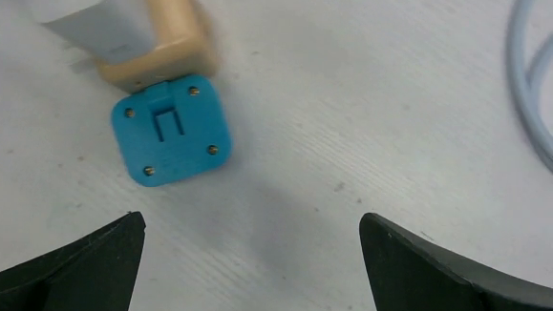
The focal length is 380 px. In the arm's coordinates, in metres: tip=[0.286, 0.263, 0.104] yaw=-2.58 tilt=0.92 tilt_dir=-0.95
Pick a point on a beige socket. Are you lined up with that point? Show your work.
Beige socket: at (184, 51)
Where the gripper would land if lowered straight down: (263, 212)
Offset right in the picture ~ -0.038 m
Offset up in the picture ~ 0.086 m
Picture right, in the arm's axes = (cos(yaw), sin(yaw)) = (cos(-2.58), sin(-2.58)) = (-0.846, -0.533)
Picture up, in the arm's axes = (-sin(yaw), cos(yaw)) = (0.533, -0.846)
Move = offset right * picture right + offset up * picture up = -0.038 * (-0.846, -0.533) + 0.086 * (0.533, -0.846) = (0.078, -0.053) m
New position = tip + move = (0.286, 0.263) + (0.078, -0.053) = (0.364, 0.210) m
Distance to move = sqrt(0.078**2 + (-0.053)**2) = 0.094 m
Lined up (within 0.02 m)? 0.094 >= 0.02, so no
